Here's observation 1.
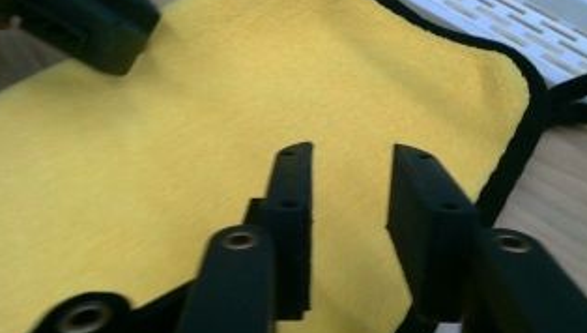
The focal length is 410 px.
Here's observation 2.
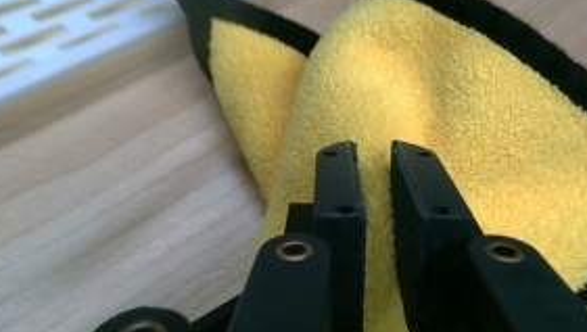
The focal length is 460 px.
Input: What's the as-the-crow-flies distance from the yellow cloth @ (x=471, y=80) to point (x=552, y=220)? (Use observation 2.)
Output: Approx. 4.4 cm
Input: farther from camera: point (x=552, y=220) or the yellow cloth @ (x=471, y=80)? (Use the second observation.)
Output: The yellow cloth @ (x=471, y=80)
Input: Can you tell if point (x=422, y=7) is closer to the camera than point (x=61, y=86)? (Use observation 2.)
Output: Yes
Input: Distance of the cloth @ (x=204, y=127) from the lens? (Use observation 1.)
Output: Approx. 17.8 cm
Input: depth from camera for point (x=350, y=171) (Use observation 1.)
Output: Approx. 16.7 cm
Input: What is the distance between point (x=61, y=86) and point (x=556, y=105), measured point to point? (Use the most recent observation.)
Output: Approx. 15.7 cm
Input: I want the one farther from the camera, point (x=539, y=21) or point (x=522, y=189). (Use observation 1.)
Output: Point (x=539, y=21)
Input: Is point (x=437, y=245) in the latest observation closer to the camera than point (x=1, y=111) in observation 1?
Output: Yes
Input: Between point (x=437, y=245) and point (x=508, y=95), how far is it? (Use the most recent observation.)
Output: Approx. 6.6 cm
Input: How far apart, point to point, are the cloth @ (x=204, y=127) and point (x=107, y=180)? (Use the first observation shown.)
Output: Approx. 4.4 cm
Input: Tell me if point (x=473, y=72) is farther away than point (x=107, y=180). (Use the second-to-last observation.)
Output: Yes
